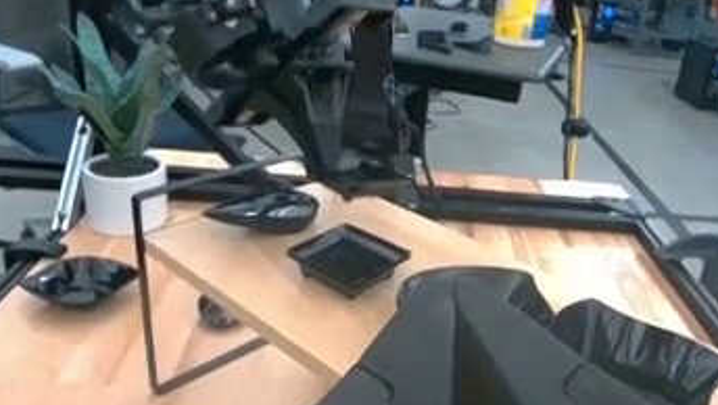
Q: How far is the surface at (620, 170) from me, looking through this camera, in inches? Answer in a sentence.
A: From the viewpoint of this photo, the surface at (620, 170) is 135in away.
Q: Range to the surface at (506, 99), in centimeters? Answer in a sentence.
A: Seen from the camera, the surface at (506, 99) lies at a depth of 117cm.
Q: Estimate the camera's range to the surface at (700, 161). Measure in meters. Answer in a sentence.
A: From where the picture was taken, the surface at (700, 161) is about 3.62m away.
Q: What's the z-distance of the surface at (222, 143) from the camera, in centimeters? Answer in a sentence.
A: Looking through the camera, the surface at (222, 143) is about 88cm away.
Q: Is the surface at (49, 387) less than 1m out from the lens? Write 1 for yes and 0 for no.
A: 1
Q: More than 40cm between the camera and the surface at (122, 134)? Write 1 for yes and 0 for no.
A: 1
